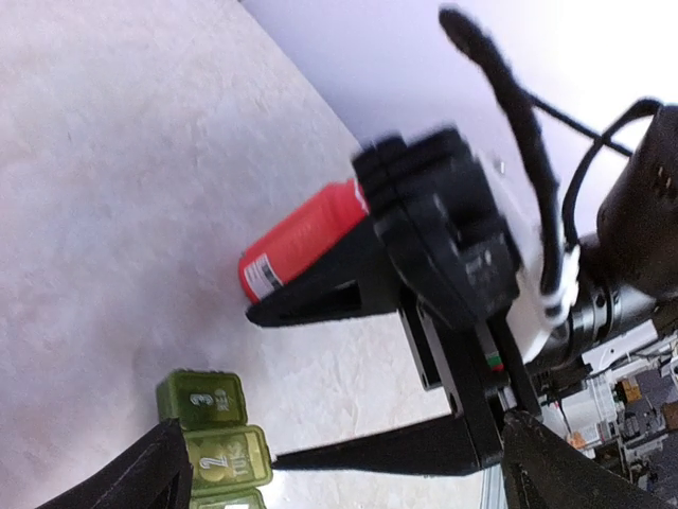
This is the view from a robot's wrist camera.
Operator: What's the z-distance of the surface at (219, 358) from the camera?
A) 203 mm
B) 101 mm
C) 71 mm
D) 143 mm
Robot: A)
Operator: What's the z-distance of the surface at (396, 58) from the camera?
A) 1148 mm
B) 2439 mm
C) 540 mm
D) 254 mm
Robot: C)
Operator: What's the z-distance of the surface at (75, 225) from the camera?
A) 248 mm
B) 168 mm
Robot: B)
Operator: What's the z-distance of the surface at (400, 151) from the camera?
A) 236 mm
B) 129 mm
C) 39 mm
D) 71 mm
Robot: D)
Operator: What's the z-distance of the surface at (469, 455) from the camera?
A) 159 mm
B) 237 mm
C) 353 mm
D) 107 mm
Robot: D)
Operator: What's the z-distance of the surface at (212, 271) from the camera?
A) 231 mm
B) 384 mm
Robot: A)
